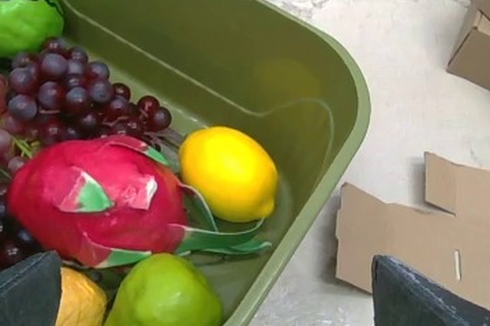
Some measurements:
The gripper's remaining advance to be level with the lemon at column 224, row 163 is 19.3 cm.
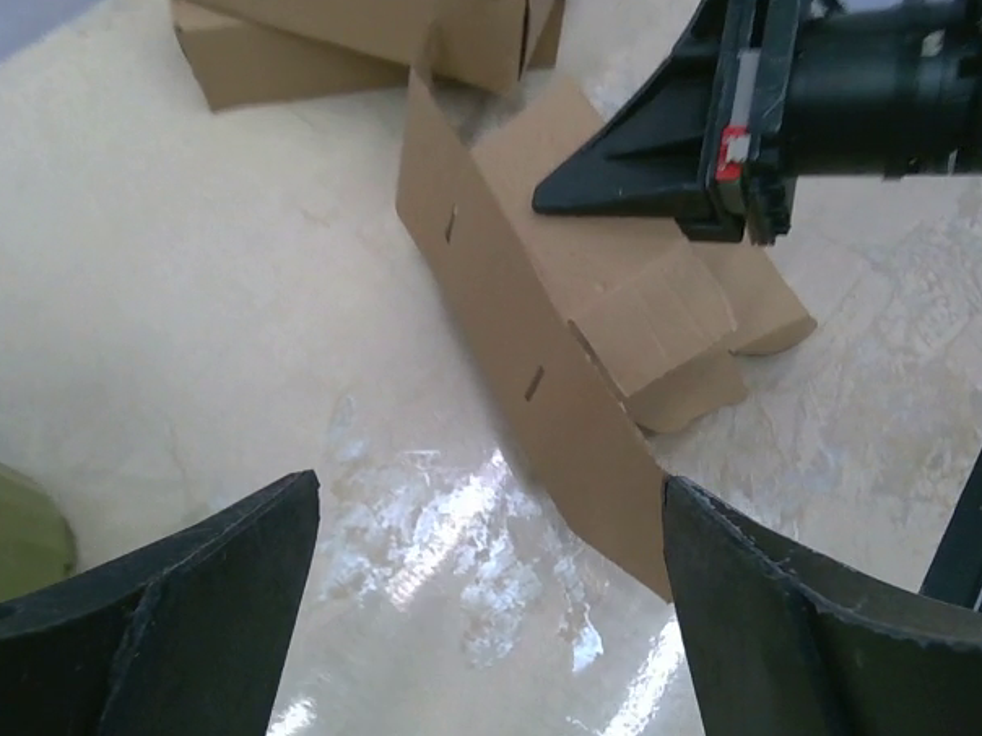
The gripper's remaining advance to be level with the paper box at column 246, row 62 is 36.2 cm.
